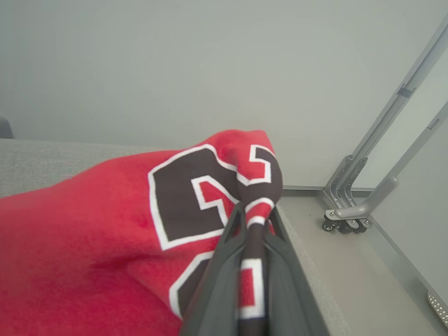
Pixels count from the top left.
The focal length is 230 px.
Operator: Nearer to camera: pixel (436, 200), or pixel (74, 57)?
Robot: pixel (74, 57)
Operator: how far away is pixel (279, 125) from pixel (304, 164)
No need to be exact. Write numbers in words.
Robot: one hundred ninety-nine millimetres
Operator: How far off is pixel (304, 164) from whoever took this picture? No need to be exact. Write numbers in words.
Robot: seven hundred fifty-five millimetres
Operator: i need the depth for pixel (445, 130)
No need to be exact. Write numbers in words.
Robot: five hundred fifty-three millimetres
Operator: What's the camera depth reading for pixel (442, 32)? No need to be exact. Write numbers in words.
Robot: five hundred forty-six millimetres
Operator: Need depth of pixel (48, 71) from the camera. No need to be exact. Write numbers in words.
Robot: four hundred fifty-eight millimetres
